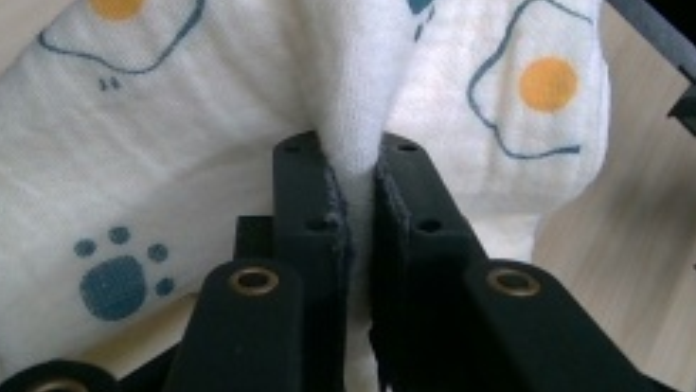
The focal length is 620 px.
Going straight from the cloth seen at [285, 72] to pixel [137, 126] covers three centimetres.
Going straight from pixel [35, 174] to pixel [220, 163] covers four centimetres.
Going straight from pixel [424, 387] to pixel [186, 115] covers six centimetres.
